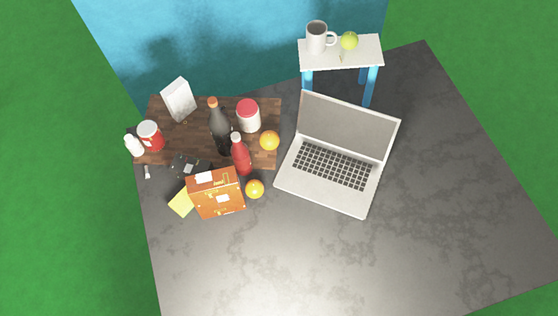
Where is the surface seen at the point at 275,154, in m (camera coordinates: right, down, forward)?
(-0.013, -0.013, 1.552)

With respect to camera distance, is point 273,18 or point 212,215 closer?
point 212,215

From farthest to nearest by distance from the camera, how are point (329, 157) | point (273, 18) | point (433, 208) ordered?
point (273, 18) > point (329, 157) > point (433, 208)

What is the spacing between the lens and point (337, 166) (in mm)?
1504

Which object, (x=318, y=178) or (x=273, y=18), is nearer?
(x=318, y=178)

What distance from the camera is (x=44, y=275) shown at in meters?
2.042

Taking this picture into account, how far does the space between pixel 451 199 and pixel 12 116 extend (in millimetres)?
2414

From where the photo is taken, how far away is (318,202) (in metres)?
1.445

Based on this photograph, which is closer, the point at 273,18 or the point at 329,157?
the point at 329,157

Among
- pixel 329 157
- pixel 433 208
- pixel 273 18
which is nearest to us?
pixel 433 208

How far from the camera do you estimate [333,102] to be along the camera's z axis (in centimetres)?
140.4

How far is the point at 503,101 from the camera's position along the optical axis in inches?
93.16

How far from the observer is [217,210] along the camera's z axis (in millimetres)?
1411

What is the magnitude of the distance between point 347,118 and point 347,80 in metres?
0.319

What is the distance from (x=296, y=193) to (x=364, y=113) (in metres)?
0.353

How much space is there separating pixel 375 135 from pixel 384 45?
1.355 meters

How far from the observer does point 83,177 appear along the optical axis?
2.278 metres

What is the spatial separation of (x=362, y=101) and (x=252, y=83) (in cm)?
73.1

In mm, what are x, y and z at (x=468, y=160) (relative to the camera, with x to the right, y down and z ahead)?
(668, 10, 1502)

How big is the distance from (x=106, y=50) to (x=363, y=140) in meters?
1.080

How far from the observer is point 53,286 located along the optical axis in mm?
2017

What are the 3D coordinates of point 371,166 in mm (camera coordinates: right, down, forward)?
(325, 31, 1496)

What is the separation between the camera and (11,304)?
6.518 feet
